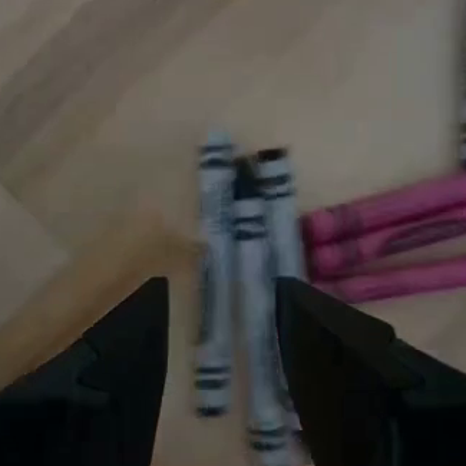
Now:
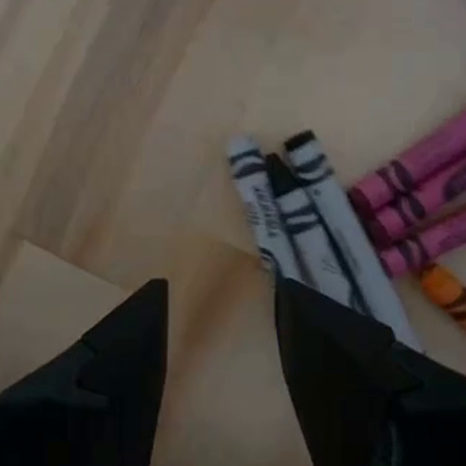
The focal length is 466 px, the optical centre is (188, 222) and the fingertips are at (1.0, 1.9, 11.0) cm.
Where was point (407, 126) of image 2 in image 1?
[366, 179]
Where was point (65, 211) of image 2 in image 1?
[19, 138]
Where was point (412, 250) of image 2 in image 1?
[340, 289]
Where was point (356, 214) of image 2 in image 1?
[302, 240]
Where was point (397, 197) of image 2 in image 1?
[342, 237]
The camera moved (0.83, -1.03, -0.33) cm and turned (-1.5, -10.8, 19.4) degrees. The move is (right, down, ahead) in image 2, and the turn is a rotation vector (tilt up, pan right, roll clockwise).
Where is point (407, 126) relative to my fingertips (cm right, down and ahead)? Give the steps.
Match in image 1: (366, 179)
Lens distortion: small
Corrected for the turn = (366, 179) rotated by (1.5, 10.8, -19.4) degrees = (445, 84)
Parallax in y = 84 - 126 = -42 px
Pixels from centre = 84 - 222 = -138 px
Depth = (focal length * move down - pixels from centre * move ahead) / parallax = (466 * (-1.03) - (-138) * (-0.33)) / (-42) = (-479.98 - 45.54) / (-42) = -525.52 / (-42) = 12.5 cm
Right of the camera = (x - centre x) * depth / focal length = (407 - 188) * 12.5 / 466 = 5.9 cm
Down from the camera = (y - centre y) * depth / focal length = (126 - 222) * 12.5 / 466 = -2.6 cm
From the fingertips = (right, down, depth) - fingertips = (5.9, -2.6, 12.5) - (1.0, 1.9, 11.0) = (4.9, -4.5, 1.5) cm
If I closed now, would that point be between the fingertips? no
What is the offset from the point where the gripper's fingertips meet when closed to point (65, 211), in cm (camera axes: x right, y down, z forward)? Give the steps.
Match in image 1: (19, 138)
Lens distortion: small
Corrected for the turn = (19, 138) rotated by (1.5, 10.8, -19.4) degrees = (92, 174)
Parallax in y = 174 - 211 = -37 px
Pixels from centre = 174 - 222 = -48 px
Depth = (focal length * move down - pixels from centre * move ahead) / parallax = (466 * (-1.03) - (-48) * (-0.33)) / (-37) = (-479.98 - 15.84) / (-37) = -495.82 / (-37) = 13.4 cm
Right of the camera = (x - centre x) * depth / focal length = (65 - 188) * 13.4 / 466 = -3.5 cm
Down from the camera = (y - centre y) * depth / focal length = (211 - 222) * 13.4 / 466 = -0.3 cm
From the fingertips = (right, down, depth) - fingertips = (-3.5, -0.3, 13.4) - (1.0, 1.9, 11.0) = (-4.5, -2.2, 2.4) cm
If I closed now, would that point be between the fingertips? no
